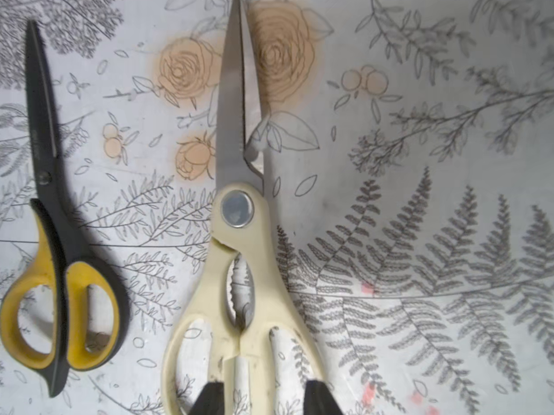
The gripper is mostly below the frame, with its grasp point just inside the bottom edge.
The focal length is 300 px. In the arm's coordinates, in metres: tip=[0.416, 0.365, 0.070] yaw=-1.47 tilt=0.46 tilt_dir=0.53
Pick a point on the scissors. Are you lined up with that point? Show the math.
Scissors: at (66, 266)
Where the gripper would land: (287, 332)
Gap right in the image ≈ -0.114 m
Gap up in the image ≈ 0.028 m
Image right, in the arm's axes = (cos(yaw), sin(yaw)) = (cos(-1.47), sin(-1.47)) = (0.101, -0.995)
Image up, in the arm's axes = (-sin(yaw), cos(yaw)) = (0.995, 0.101)
Move = gap right · image right + gap up · image up = -0.114 · (0.101, -0.995) + 0.028 · (0.995, 0.101) = (0.016, 0.116) m
New position = tip + move = (0.416, 0.365) + (0.016, 0.116) = (0.432, 0.481) m
Length of the move = √(0.016² + 0.116²) = 0.117 m
Lined up (within 0.02 m)? 0.117 ≥ 0.02, so no
